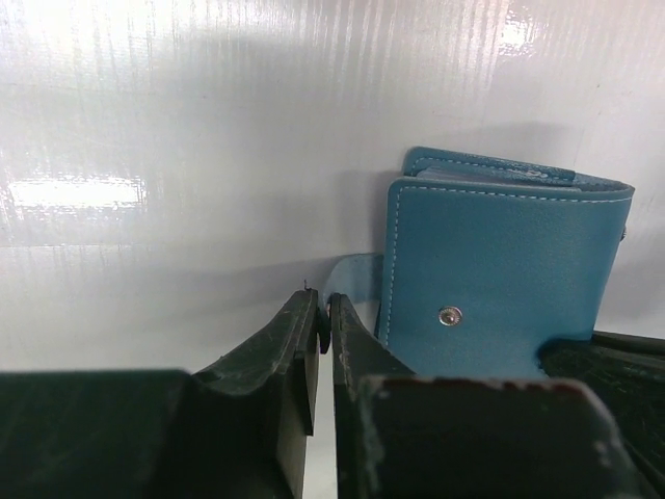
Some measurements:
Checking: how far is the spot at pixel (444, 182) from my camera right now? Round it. about 5in
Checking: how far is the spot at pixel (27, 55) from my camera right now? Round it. about 4in
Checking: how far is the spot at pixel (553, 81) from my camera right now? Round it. about 6in
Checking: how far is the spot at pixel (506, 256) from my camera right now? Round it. about 5in
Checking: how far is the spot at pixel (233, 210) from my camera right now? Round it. about 6in
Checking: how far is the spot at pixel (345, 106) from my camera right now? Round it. about 5in
